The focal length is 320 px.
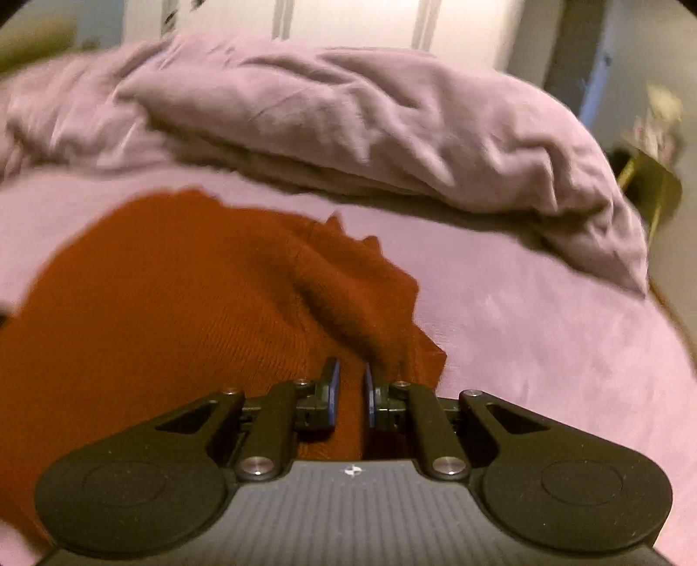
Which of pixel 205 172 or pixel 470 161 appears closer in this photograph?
pixel 470 161

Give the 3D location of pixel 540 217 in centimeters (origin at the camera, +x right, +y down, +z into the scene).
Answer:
(19.6, -8.1, 29.6)

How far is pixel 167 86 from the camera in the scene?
304mm

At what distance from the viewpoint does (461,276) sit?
0.242 meters

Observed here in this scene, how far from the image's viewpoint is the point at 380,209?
310mm

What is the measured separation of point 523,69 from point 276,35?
2.589 metres

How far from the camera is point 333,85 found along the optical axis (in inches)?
11.22

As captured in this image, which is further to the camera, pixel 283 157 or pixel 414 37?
pixel 414 37

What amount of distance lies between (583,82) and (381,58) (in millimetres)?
2953

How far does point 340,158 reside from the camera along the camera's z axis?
0.297m

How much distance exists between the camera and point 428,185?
0.297 meters

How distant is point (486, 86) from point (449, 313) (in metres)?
0.234

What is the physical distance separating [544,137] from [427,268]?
17.5 cm

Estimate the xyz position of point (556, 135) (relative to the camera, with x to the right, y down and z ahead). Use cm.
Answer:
(19.4, -15.2, 24.0)

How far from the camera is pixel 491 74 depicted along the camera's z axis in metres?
0.271

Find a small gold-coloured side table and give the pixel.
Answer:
(648, 186)

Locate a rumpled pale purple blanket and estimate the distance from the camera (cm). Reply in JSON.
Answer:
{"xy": [370, 126], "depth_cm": 27.7}

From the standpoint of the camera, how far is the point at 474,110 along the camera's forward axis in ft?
0.832

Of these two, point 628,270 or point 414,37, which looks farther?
point 414,37
